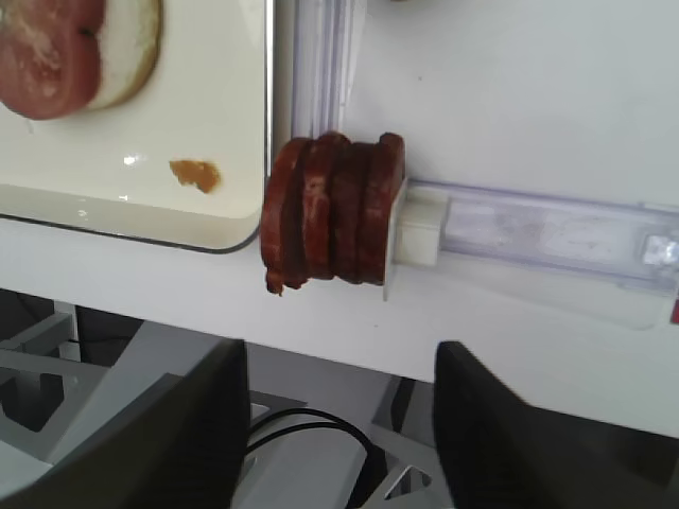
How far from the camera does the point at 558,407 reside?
0.251 meters

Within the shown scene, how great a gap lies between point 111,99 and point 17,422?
35.4 centimetres

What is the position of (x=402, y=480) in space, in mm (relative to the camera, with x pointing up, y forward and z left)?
(-163, 352, -41)

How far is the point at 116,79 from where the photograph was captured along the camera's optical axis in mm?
241

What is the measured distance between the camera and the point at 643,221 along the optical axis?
21.5cm

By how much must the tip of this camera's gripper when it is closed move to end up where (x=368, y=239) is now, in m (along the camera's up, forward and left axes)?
(0.033, 0.067, -0.010)

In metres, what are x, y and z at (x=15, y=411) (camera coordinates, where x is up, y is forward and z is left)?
(-0.156, 0.470, 0.295)

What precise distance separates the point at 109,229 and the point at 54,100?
6.4 cm

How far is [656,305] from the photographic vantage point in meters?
0.224

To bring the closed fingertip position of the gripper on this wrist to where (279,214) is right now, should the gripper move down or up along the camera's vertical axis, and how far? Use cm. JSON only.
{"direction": "up", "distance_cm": 4.2}

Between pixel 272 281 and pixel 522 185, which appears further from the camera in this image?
pixel 522 185

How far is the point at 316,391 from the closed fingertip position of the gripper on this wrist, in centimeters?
42.1

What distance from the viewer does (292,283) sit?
0.208 metres

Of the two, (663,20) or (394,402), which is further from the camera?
(394,402)

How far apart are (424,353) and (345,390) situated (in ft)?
0.921

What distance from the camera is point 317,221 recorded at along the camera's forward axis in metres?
0.187

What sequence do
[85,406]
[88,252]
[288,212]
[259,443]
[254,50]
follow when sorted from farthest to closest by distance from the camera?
[85,406], [259,443], [88,252], [254,50], [288,212]

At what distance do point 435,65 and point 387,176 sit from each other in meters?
0.065

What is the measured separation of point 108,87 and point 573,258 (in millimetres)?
224

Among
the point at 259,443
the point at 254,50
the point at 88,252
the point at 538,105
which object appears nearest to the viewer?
the point at 538,105

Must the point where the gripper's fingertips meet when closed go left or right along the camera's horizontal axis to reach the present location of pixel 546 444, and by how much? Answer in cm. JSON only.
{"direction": "right", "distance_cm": 3.0}

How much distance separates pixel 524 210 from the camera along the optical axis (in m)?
0.226

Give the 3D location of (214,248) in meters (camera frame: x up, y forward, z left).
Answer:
(-0.005, 0.243, 0.060)

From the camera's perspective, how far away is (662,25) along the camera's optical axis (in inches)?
7.62

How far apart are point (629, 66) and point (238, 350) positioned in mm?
183

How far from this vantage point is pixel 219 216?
0.868 feet

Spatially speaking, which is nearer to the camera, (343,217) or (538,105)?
(343,217)
